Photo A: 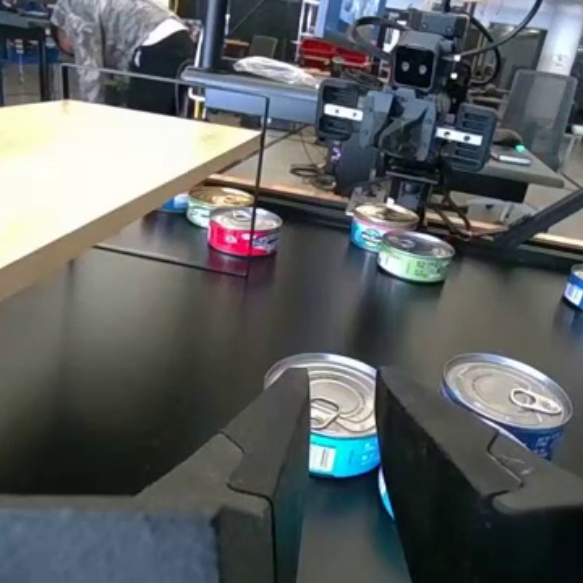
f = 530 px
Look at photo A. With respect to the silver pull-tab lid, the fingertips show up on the left side of the frame.
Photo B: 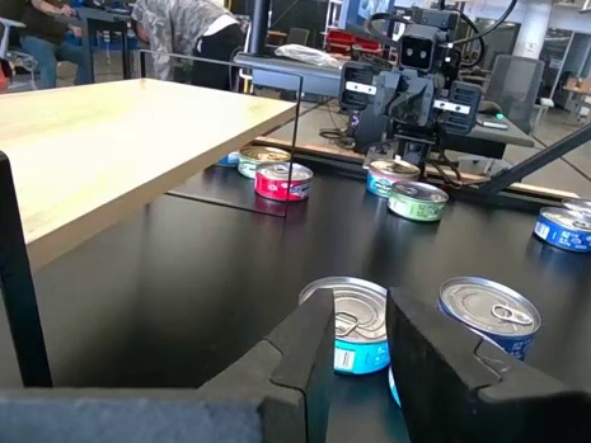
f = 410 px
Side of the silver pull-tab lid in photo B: right.
